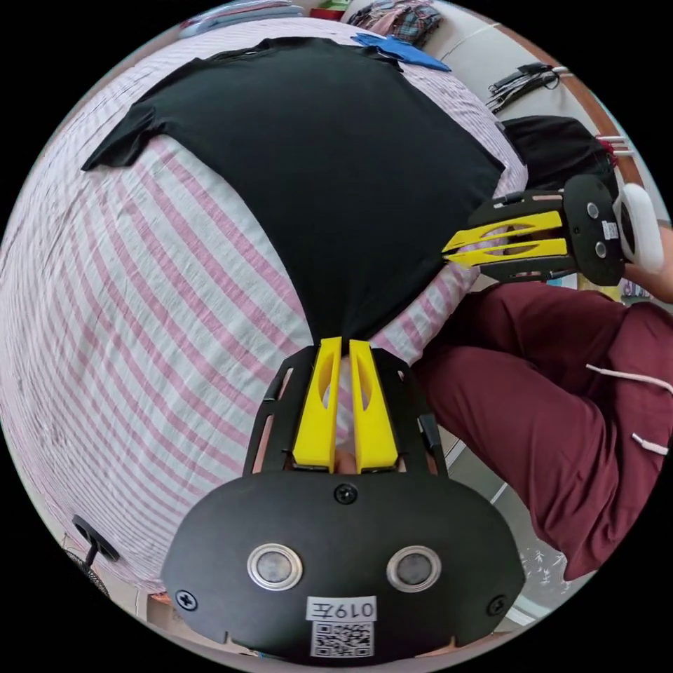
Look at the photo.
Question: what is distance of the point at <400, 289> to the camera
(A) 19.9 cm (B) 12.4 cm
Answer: A

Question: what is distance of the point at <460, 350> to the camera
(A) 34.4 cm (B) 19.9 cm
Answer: A

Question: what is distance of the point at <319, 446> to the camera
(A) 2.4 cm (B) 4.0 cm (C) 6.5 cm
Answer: C

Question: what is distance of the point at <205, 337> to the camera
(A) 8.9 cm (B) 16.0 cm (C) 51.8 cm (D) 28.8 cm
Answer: B

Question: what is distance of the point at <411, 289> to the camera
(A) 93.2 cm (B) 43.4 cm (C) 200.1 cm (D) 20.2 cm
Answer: D

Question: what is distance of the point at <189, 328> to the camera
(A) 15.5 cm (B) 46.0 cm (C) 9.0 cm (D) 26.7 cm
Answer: A

